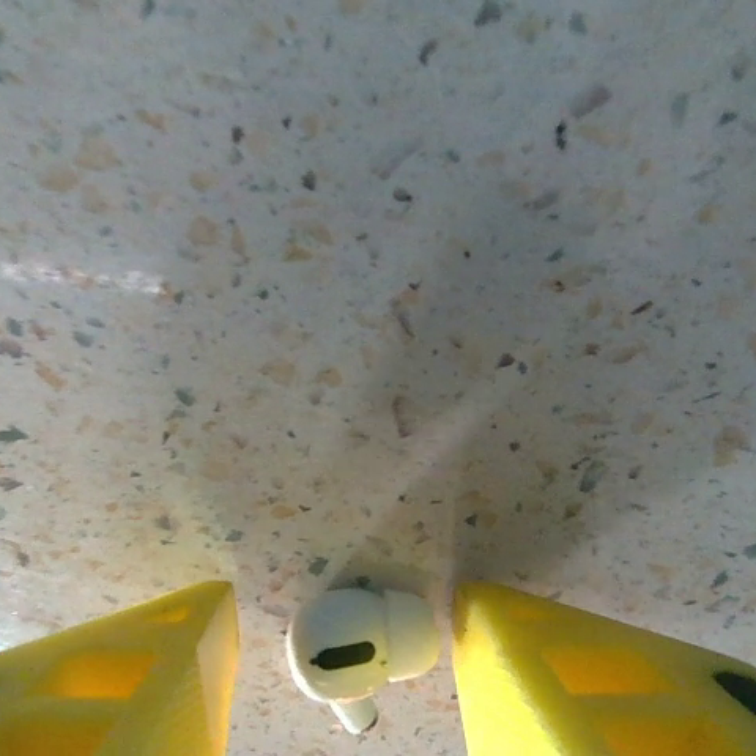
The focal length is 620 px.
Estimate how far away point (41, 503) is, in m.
0.090
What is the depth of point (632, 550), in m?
0.086
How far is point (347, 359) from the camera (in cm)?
7.4
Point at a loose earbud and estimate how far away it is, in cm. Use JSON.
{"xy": [364, 637], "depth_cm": 8.5}
